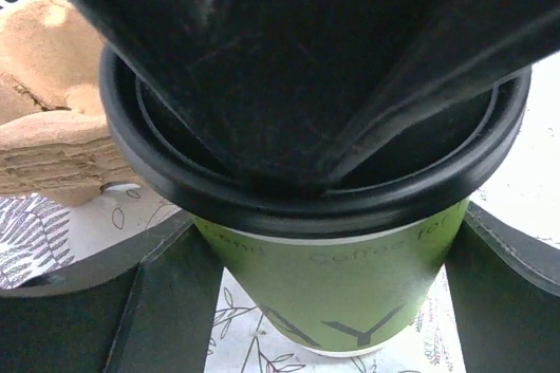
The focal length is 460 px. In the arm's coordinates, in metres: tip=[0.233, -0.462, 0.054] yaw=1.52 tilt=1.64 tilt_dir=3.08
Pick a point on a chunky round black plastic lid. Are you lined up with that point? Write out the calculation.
Chunky round black plastic lid: pixel (435, 162)
Going straight down, the gripper lands at: (344, 254)
Gap right in the image ≈ 0.020 m
Gap up in the image ≈ -0.045 m, ignoring height (the point only appears above the landing spot because of the viewpoint)
Image right, in the arm's axes = (cos(yaw), sin(yaw)) = (cos(1.52), sin(1.52)) = (0.051, 0.999)
Image up, in the arm's axes = (-sin(yaw), cos(yaw)) = (-0.999, 0.051)
Move = gap right × image right + gap up × image up = 0.020 × (0.051, 0.999) + (-0.045) × (-0.999, 0.051) = (0.046, 0.018) m
Target = tip + move = (0.233, -0.462) + (0.046, 0.018) = (0.279, -0.444) m
Length of the move = √(0.046² + 0.018²) = 0.049 m
Lined up (within 0.02 m)? 0.049 ≥ 0.02, so no
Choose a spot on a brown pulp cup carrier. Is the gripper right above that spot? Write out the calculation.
Brown pulp cup carrier: pixel (10, 127)
Going straight down, the gripper lands at: (344, 254)
Gap right in the image ≈ -0.108 m
Gap up in the image ≈ 0.013 m
Image right, in the arm's axes = (cos(yaw), sin(yaw)) = (cos(1.52), sin(1.52)) = (0.051, 0.999)
Image up, in the arm's axes = (-sin(yaw), cos(yaw)) = (-0.999, 0.051)
Move = gap right × image right + gap up × image up = -0.108 × (0.051, 0.999) + 0.013 × (-0.999, 0.051) = (-0.018, -0.107) m
Target = tip + move = (0.233, -0.462) + (-0.018, -0.107) = (0.215, -0.569) m
Length of the move = √((-0.018)² + (-0.107)²) = 0.109 m
Lined up (within 0.02 m)? 0.109 ≥ 0.02, so no
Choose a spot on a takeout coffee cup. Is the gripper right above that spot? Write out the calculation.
Takeout coffee cup: pixel (333, 256)
Going straight down, the gripper lands at: (344, 254)
Gap right in the image ≈ 0.003 m
Gap up in the image ≈ -0.055 m
Image right, in the arm's axes = (cos(yaw), sin(yaw)) = (cos(1.52), sin(1.52)) = (0.051, 0.999)
Image up, in the arm's axes = (-sin(yaw), cos(yaw)) = (-0.999, 0.051)
Move = gap right × image right + gap up × image up = 0.003 × (0.051, 0.999) + (-0.055) × (-0.999, 0.051) = (0.055, 0.000) m
Target = tip + move = (0.233, -0.462) + (0.055, 0.000) = (0.288, -0.462) m
Length of the move = √(0.055² + 0.000²) = 0.055 m
Lined up (within 0.02 m)? 0.055 ≥ 0.02, so no
